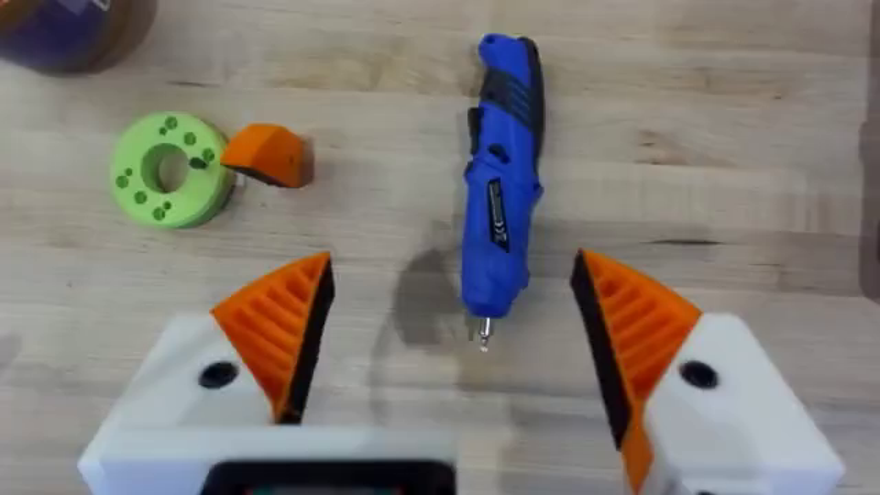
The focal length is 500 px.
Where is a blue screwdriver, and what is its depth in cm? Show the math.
Position in the image: (501, 179)
Endpoints: (496, 318), (508, 35)
Size in the image = √((508 - 496)² + (318 - 35)²) = 283 px
Actual size ≈ 20.2 cm
Distance = focal length · actual size / size in the image = 500 · 20.2 / 283 = 35.7 cm
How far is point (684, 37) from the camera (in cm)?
39.2
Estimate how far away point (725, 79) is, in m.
0.389
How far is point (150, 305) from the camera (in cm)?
39.3
